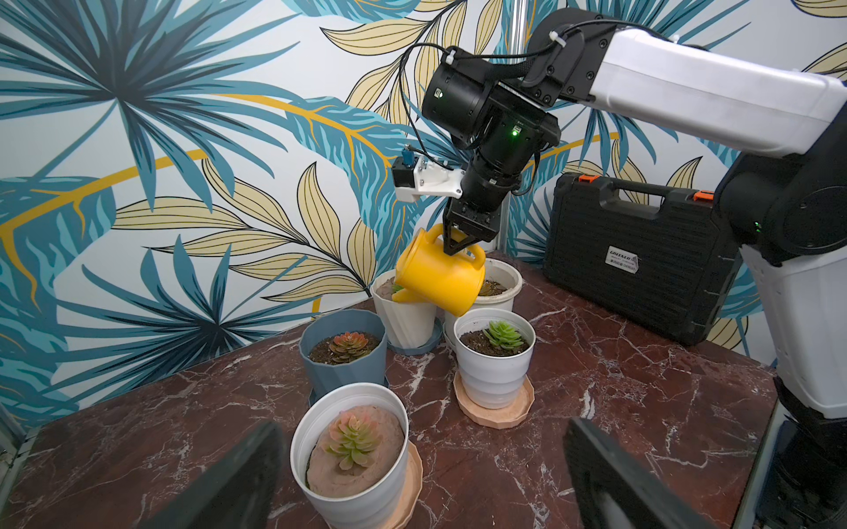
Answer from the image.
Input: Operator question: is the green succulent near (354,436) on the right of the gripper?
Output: No
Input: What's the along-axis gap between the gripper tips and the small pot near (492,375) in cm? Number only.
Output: 26.2
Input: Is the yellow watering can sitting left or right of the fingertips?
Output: right
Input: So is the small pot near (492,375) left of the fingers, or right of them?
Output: right
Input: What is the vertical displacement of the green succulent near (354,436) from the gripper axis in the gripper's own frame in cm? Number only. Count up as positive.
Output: -22.7
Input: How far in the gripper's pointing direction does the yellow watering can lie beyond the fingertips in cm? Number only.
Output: 32.5
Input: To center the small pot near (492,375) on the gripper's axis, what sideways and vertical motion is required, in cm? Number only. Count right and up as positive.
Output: 10.4, -25.3
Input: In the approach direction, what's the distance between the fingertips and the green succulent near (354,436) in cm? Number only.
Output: 15.5
